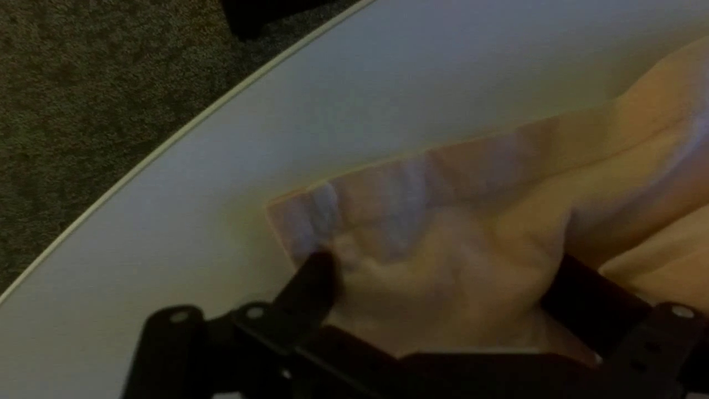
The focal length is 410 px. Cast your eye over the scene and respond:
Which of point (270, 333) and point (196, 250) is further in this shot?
point (196, 250)

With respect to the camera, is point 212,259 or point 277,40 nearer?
point 212,259

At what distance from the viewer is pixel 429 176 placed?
14.3 cm

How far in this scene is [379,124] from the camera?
14.8 cm

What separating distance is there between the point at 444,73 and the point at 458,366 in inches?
3.93

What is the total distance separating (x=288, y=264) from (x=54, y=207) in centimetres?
97.6

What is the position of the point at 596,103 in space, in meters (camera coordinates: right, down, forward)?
(0.088, -0.035, 0.148)

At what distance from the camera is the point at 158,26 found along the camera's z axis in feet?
2.78

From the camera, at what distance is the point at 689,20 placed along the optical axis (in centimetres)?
14.4

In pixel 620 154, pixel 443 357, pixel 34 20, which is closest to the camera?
pixel 443 357

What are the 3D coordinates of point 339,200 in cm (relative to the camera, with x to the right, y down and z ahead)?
(-0.6, 0.0, 14.3)

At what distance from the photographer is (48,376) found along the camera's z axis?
159mm

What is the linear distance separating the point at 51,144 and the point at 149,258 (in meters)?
0.94

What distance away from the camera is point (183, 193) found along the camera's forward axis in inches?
5.89

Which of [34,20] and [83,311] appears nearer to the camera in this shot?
[83,311]

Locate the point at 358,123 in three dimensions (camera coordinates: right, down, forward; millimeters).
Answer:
(1, -28, 147)

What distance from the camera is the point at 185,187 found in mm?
149

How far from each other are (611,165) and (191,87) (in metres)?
0.88

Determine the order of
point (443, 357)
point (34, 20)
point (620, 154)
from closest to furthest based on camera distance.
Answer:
1. point (443, 357)
2. point (620, 154)
3. point (34, 20)

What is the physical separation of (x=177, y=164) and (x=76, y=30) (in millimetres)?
935

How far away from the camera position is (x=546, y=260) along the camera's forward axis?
13.6 centimetres

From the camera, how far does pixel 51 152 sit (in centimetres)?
87.7

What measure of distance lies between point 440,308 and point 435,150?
0.06 meters
